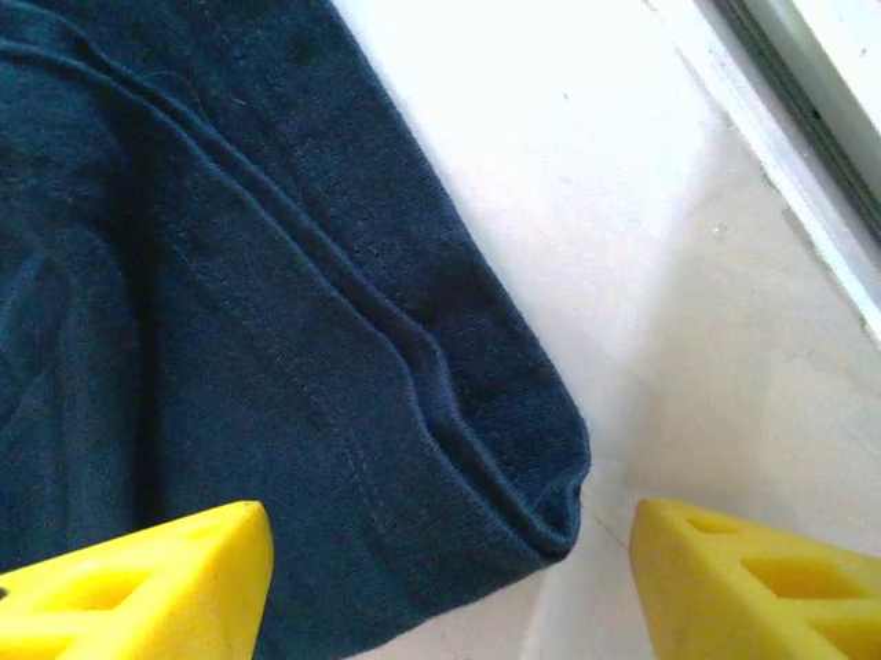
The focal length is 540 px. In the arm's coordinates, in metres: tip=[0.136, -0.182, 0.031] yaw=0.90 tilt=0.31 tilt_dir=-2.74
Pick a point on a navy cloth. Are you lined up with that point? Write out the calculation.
Navy cloth: pixel (255, 308)
Spot straight below the gripper: (458, 512)
Gap right in the image ≈ -0.043 m
Gap up in the image ≈ 0.033 m
Image right, in the arm's axes = (cos(yaw), sin(yaw)) = (cos(0.90), sin(0.90)) = (0.622, 0.783)
Image up, in the arm's axes = (-sin(yaw), cos(yaw)) = (-0.783, 0.622)
Move = gap right * image right + gap up * image up = -0.043 * (0.622, 0.783) + 0.033 * (-0.783, 0.622) = (-0.053, -0.013) m
New position = tip + move = (0.136, -0.182) + (-0.053, -0.013) = (0.083, -0.195) m
Distance to move = sqrt((-0.053)^2 + (-0.013)^2) = 0.055 m
Lined up (within 0.02 m)? 0.055 >= 0.02, so no
